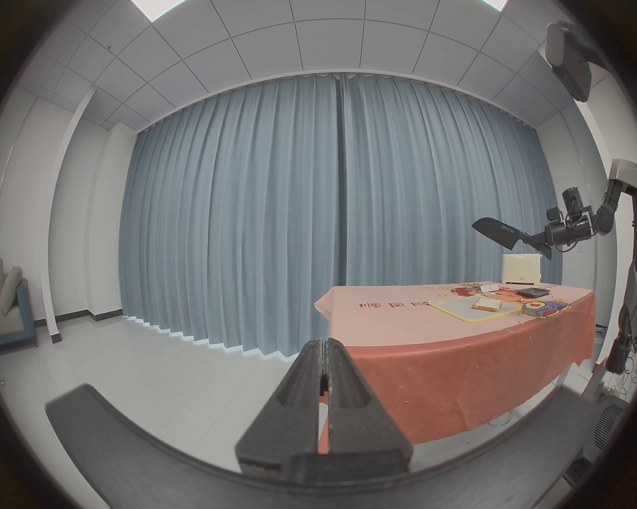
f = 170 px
The distance from the camera to the surface at <432, 259> is 1.26m.
The camera sees the cutting board seen at <458, 307> at a depth of 0.40m.
A string stretched from the surface at <453, 334> to the cutting board seen at <458, 307> would measure 0.20m.
A straight line from the surface at <194, 205> to the surface at <432, 259> would be 2.24m long.
The distance of the surface at <165, 240> from the surface at <217, 117> is about 1.48m.
